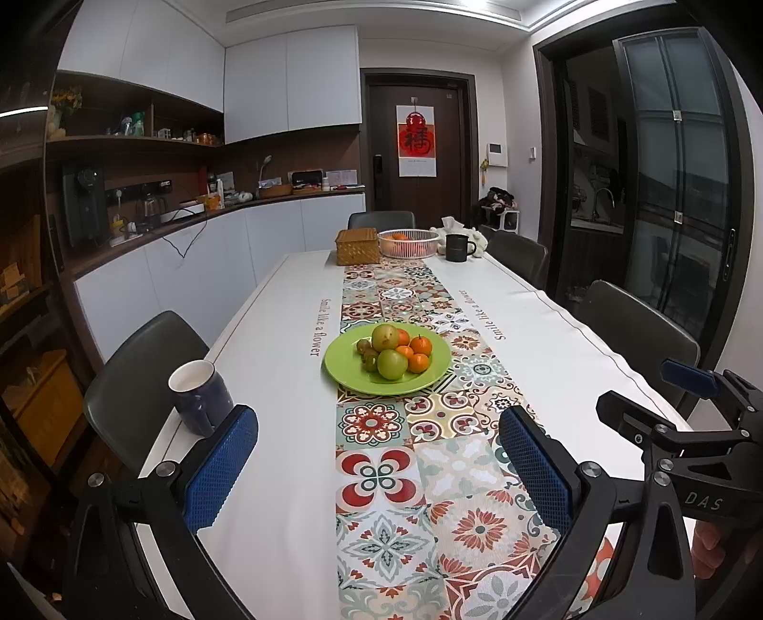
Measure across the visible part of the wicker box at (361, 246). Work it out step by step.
Actual span ≈ 15.3 cm
Opposite edges: (336, 248), (378, 245)
Span in pixels = √((378 − 336)² + (248 − 245)²) = 42 px
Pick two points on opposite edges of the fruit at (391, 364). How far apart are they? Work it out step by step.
Actual span ≈ 4.7 cm
Opposite edges: (378, 357), (404, 372)
Span in pixels = √((404 − 378)² + (372 − 357)²) = 30 px
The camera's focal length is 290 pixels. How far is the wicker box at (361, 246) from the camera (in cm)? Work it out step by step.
Distance from the camera = focal length × actual span / span in pixels = 290 × 15.3 / 42 = 105.6 cm
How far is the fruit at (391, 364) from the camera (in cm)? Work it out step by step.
Distance from the camera = focal length × actual span / span in pixels = 290 × 4.7 / 30 = 45.4 cm
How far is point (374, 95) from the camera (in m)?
1.954
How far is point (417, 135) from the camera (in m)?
2.146
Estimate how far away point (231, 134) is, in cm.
160.1
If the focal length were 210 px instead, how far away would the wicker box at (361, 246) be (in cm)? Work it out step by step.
Distance from the camera = focal length × actual span / span in pixels = 210 × 15.3 / 42 = 76.5 cm
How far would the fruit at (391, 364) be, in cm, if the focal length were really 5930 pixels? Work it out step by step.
Distance from the camera = focal length × actual span / span in pixels = 5930 × 4.7 / 30 = 929.0 cm
